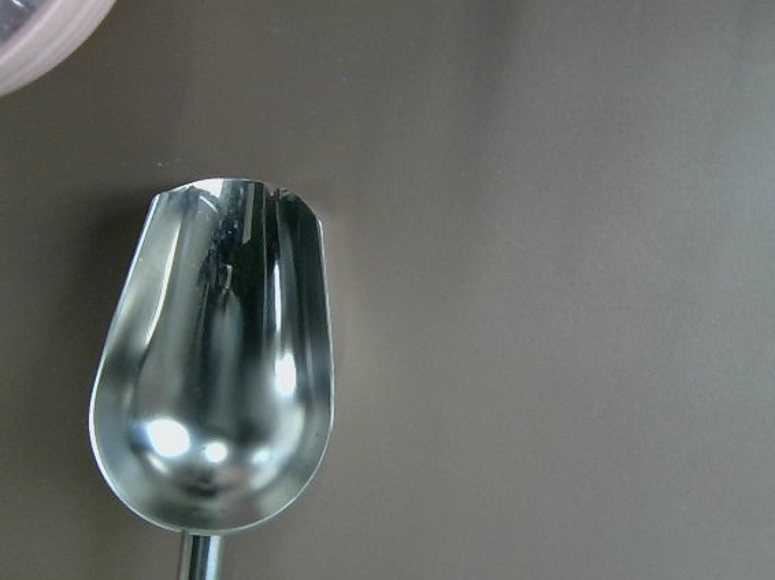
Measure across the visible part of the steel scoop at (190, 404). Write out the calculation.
Physical size ≈ 9.7 cm
Edges: (94, 381), (328, 439)
Size in the image = √((328 − 94)² + (439 − 381)²) = 241 px
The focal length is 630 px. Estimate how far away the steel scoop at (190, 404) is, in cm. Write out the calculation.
Distance from the camera = focal length × physical size ÷ size in the image = 630 × 9.7 ÷ 241 = 25.4 cm
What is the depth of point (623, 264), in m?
0.299
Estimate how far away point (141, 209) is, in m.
0.281
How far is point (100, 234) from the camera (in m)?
0.282
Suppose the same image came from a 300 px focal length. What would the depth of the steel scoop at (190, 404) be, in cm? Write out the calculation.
Distance from the camera = focal length × physical size ÷ size in the image = 300 × 9.7 ÷ 241 = 12.1 cm
